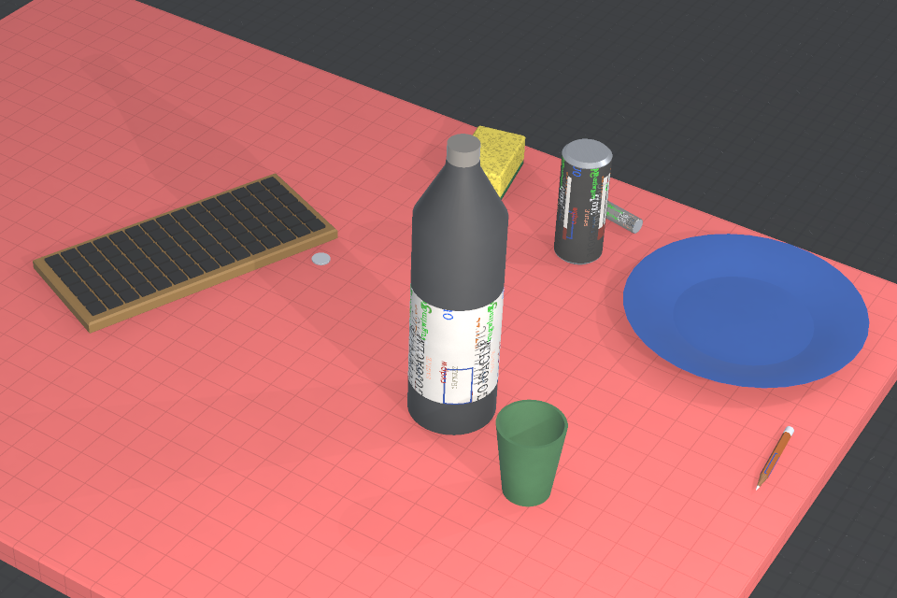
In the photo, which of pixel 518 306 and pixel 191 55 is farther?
pixel 191 55

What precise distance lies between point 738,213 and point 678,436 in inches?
66.84

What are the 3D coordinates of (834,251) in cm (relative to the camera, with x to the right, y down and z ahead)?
(69.6, -8.5, 340.6)

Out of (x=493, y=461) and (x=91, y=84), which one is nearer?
(x=493, y=461)

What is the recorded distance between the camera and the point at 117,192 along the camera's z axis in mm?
2131

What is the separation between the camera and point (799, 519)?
1793 mm

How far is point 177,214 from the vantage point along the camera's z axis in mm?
2074

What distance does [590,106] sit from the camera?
12.319ft

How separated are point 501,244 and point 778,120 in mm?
2133

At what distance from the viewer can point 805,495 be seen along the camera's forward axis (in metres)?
1.787

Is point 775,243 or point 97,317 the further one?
point 775,243

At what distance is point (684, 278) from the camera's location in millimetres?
2030

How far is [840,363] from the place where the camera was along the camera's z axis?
1.908 metres

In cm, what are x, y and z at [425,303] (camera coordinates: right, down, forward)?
(-2.1, 0.4, 174.8)

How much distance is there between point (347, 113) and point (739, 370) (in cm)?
62.5

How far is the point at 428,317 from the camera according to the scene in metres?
1.755

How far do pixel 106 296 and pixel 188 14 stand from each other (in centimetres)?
211.8
